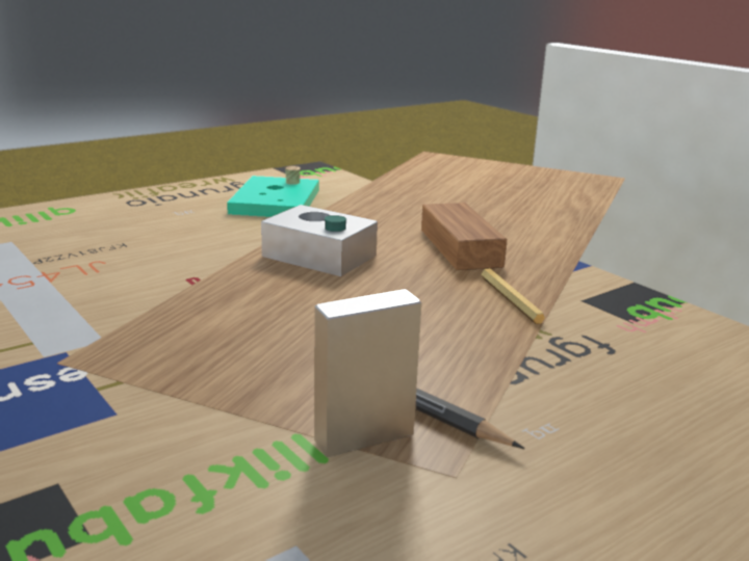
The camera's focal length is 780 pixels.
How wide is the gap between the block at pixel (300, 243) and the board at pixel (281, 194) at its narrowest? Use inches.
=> ~1.8 inches
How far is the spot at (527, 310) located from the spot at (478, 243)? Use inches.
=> ~3.3 inches
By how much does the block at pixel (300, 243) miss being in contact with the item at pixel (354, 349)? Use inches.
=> ~7.1 inches
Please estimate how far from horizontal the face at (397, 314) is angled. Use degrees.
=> ~90 degrees
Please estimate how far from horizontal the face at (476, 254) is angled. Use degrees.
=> ~90 degrees
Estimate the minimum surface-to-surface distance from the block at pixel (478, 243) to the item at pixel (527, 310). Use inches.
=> ~0.6 inches
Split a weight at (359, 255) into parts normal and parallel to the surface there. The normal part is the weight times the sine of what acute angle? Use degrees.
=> ~0 degrees
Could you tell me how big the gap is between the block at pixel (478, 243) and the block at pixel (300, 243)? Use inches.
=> ~1.9 inches
